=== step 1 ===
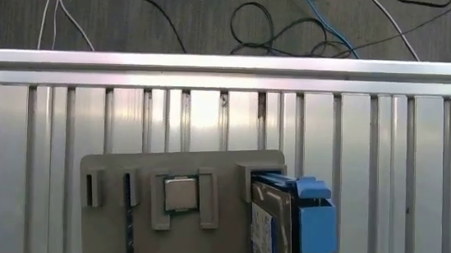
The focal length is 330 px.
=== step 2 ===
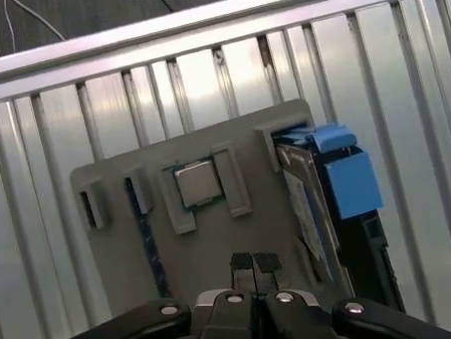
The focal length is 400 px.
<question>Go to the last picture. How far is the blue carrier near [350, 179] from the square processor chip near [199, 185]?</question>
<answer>approx 6.4 in</answer>
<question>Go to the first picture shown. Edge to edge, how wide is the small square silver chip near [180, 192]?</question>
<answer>Around 1.2 in across.</answer>
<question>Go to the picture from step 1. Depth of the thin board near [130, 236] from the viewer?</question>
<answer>Approximately 12.4 in.</answer>
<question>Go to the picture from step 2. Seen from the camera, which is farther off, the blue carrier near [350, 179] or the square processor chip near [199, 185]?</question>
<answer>Probably the square processor chip.</answer>
